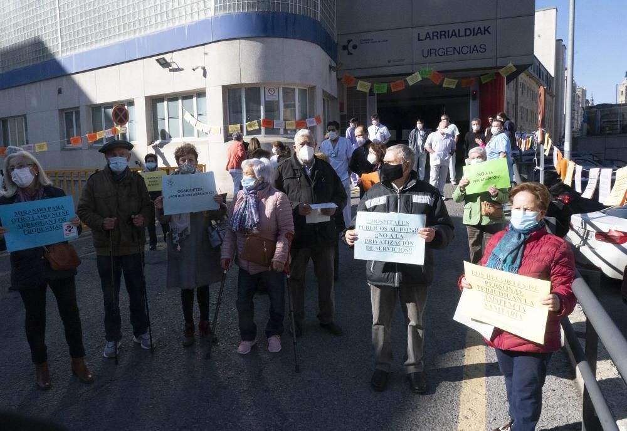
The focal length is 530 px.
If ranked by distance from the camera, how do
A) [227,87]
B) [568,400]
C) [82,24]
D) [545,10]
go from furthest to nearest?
[545,10], [82,24], [227,87], [568,400]

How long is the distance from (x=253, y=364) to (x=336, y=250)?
2699 mm

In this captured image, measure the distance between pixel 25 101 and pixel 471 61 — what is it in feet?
61.3

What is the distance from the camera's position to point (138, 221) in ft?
15.8

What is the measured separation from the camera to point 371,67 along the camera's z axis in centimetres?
2097

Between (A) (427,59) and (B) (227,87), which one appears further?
(A) (427,59)

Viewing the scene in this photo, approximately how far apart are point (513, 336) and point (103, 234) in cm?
356

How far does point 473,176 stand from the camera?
237 inches

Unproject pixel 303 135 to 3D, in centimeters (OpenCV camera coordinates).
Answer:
(-10, -80, 527)

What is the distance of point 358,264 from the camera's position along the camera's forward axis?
806cm

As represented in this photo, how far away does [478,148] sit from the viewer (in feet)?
21.3

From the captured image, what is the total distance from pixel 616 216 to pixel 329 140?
416cm

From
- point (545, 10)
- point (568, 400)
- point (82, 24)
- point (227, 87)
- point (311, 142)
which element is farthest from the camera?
point (545, 10)

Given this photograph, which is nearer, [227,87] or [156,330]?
[156,330]

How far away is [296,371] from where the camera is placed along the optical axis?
4.48 m

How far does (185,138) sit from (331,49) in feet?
21.4

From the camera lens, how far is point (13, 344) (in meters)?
5.41

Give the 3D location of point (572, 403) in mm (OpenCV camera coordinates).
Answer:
(1891, 1372, 3834)

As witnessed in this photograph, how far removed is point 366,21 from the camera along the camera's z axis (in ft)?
68.1

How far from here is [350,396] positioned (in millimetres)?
4035

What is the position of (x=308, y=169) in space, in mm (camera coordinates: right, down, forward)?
(-48, -471, 5332)

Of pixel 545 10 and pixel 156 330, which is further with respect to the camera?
pixel 545 10

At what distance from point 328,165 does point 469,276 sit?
8.08 feet
